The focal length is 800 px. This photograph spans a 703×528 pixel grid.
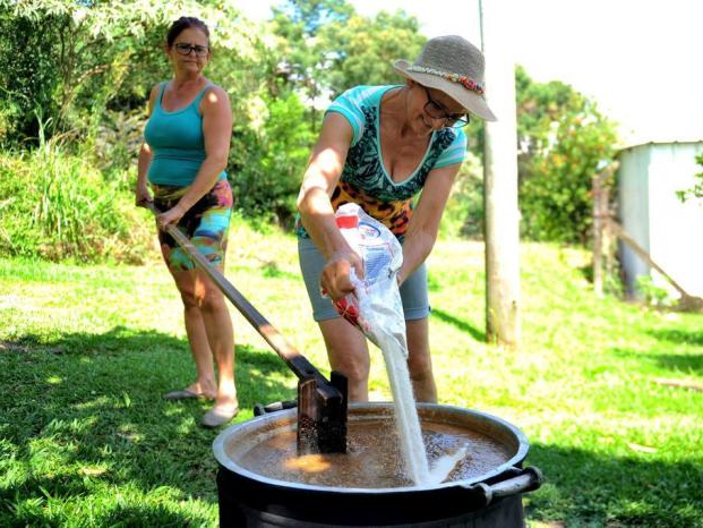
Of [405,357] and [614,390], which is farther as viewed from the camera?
[614,390]

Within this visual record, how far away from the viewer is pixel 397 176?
2.98 meters

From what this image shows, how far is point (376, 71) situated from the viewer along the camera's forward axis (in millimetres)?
28417

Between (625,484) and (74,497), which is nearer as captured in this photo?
(74,497)

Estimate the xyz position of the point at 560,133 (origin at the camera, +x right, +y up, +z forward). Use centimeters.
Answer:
(441, 275, 1675)

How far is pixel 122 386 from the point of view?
4.56 meters

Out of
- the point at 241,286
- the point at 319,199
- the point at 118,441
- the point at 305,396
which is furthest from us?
the point at 241,286

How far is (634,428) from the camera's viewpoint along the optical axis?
5215 millimetres

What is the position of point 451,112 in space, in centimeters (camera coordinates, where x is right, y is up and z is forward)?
(33, 50, 262)

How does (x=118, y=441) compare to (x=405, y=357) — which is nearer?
(x=405, y=357)

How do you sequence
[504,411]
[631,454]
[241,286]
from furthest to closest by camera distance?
[241,286], [504,411], [631,454]

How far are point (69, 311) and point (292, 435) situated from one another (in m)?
4.30

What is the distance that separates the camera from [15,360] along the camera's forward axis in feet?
15.3

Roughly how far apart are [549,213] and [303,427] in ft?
48.8

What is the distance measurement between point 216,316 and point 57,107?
541cm

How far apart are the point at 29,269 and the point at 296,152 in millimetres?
11965

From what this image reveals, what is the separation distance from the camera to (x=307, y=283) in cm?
310

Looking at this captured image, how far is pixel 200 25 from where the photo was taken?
413cm

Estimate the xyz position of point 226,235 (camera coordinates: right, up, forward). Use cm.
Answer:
(-67, 16, 430)

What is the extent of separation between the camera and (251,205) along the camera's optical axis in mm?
16076

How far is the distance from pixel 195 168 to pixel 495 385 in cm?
314

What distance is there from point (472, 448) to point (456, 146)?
47.7 inches

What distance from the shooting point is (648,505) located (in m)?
3.76
